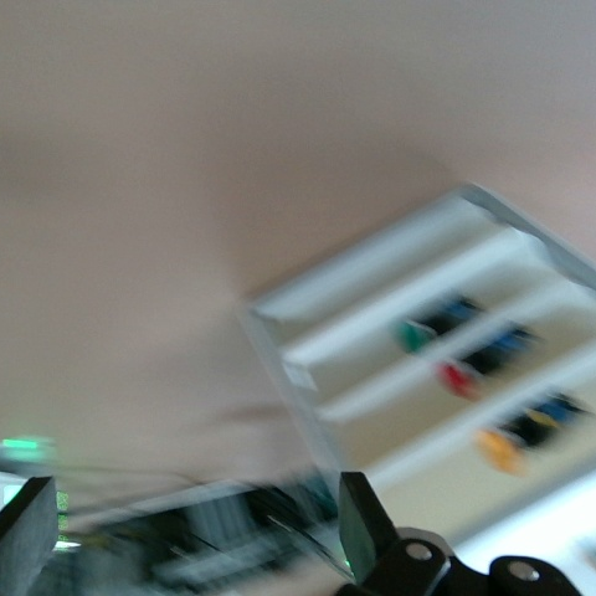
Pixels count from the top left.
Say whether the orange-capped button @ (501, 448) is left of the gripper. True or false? false
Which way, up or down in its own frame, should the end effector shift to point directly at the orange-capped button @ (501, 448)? down
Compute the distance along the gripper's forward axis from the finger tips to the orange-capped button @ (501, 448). about 20.9 centimetres
